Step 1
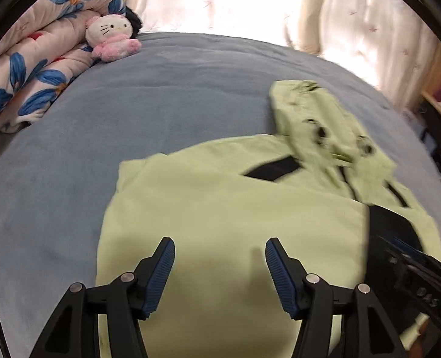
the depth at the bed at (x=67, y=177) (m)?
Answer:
0.180
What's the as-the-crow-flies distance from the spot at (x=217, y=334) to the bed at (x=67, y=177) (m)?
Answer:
0.240
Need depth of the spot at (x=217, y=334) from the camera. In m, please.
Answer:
0.096
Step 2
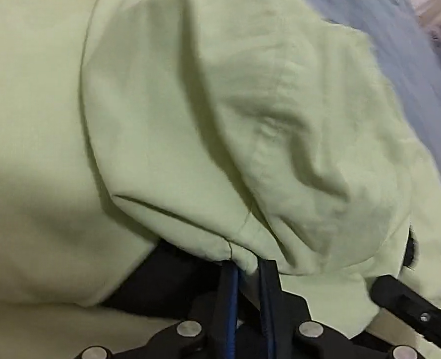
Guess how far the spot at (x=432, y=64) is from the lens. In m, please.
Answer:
0.609
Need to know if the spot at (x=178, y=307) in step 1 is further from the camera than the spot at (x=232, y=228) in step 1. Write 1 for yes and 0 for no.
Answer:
0
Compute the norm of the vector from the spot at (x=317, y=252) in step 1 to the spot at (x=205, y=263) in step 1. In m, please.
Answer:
0.103
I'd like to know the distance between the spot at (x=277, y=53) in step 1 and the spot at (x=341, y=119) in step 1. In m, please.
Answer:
0.507
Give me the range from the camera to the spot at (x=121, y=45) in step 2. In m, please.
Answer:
0.115
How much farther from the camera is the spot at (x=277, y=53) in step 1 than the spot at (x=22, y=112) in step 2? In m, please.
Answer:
0.488
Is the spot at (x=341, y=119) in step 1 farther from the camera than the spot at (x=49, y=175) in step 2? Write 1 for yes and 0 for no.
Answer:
1
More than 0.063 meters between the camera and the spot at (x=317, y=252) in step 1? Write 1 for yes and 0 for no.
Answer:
1
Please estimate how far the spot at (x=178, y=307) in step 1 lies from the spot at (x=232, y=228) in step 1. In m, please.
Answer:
0.077
